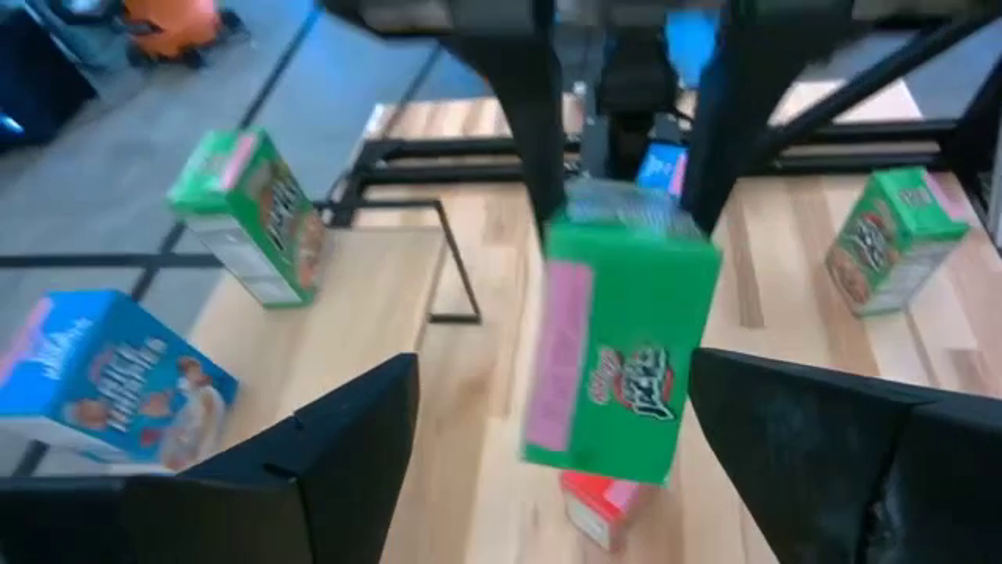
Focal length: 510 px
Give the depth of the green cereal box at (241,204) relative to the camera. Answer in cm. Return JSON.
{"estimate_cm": 33.0}

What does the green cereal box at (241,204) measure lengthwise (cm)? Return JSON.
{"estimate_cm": 12.3}

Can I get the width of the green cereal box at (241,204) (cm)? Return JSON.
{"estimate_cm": 7.8}

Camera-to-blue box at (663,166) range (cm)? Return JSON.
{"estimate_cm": 48.1}

